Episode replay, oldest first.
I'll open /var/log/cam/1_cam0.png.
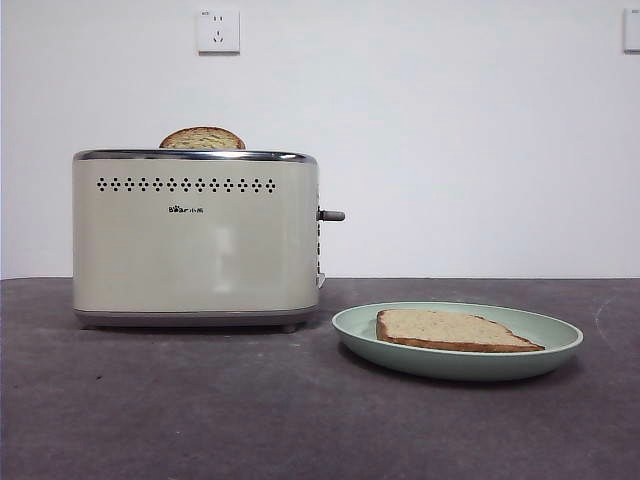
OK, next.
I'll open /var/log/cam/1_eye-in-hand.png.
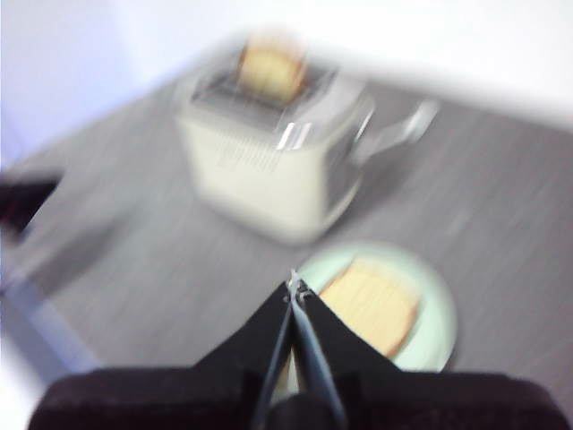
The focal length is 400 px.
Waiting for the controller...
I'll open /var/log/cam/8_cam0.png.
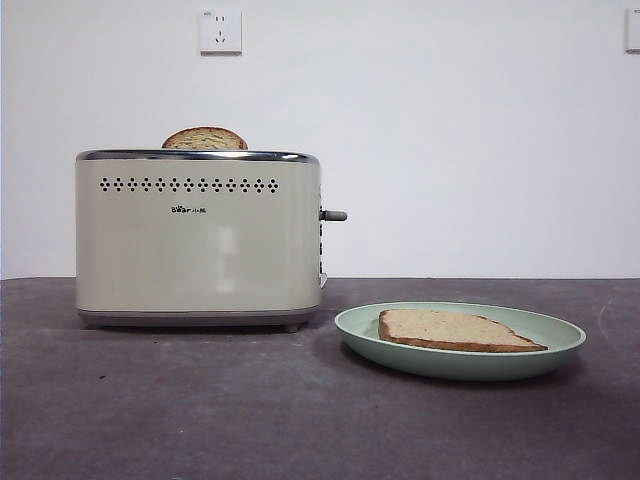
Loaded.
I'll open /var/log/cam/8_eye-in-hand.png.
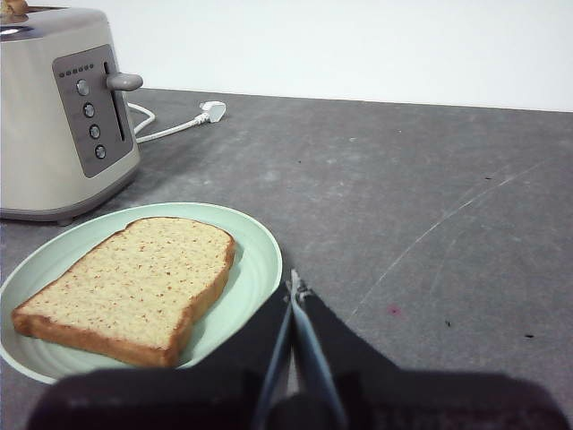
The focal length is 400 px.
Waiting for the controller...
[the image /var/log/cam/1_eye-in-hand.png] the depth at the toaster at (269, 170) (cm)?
49.6
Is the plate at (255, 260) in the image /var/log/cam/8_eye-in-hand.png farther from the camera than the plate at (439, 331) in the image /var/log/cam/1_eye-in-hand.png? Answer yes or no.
No
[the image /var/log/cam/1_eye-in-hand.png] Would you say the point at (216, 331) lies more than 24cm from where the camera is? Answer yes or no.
Yes
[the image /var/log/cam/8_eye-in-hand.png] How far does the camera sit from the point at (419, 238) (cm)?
37.4
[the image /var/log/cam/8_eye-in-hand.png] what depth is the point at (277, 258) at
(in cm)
31.8
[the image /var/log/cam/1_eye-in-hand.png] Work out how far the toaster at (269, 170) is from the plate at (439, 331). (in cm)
27.3
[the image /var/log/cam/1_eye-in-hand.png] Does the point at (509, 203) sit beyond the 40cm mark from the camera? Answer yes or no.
Yes
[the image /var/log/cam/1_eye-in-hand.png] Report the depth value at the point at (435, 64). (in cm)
81.8
